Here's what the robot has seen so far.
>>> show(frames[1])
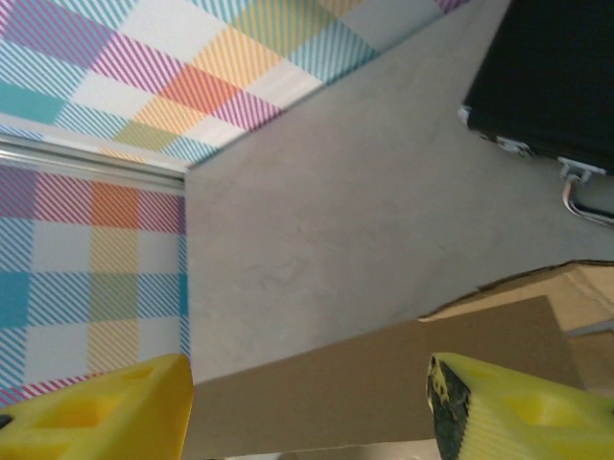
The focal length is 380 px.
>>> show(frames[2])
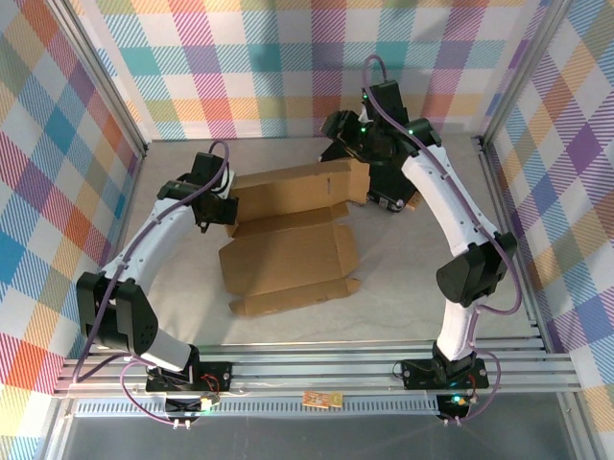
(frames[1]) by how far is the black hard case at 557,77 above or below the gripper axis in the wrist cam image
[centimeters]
Up by 5.3 centimeters
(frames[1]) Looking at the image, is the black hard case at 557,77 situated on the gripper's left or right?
Right
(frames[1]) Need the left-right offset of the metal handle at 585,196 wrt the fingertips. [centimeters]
Right by 23.3 centimeters
